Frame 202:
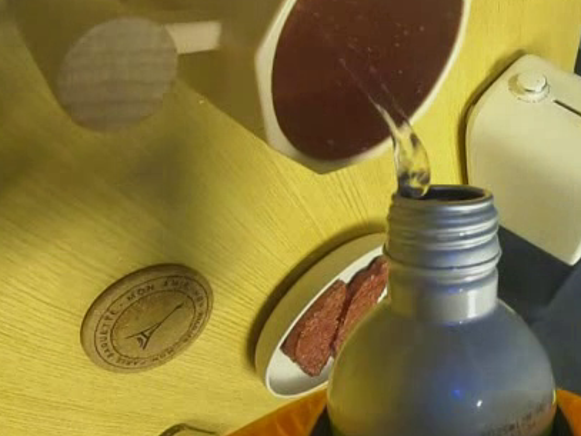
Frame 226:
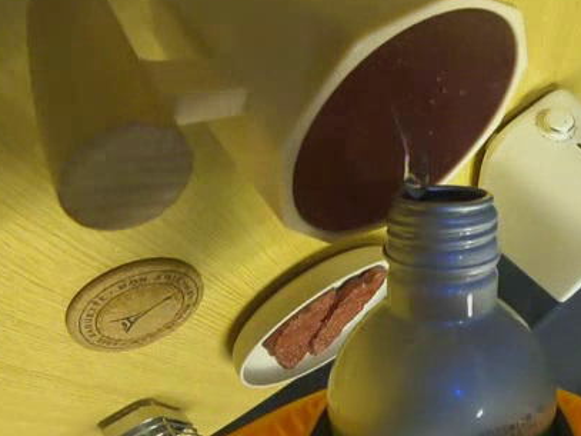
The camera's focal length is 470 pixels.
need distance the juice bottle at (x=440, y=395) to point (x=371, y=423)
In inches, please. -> roughly 0.8 inches
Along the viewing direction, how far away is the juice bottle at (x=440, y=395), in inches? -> roughly 3.7 inches
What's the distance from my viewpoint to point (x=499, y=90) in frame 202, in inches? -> roughly 15.3 inches
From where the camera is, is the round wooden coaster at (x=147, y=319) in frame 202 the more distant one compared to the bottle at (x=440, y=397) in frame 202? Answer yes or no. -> yes
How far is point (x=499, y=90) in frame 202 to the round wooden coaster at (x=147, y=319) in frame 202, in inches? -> roughly 14.4 inches
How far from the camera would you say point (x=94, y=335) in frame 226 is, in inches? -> roughly 10.9 inches
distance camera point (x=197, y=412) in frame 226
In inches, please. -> roughly 20.2 inches
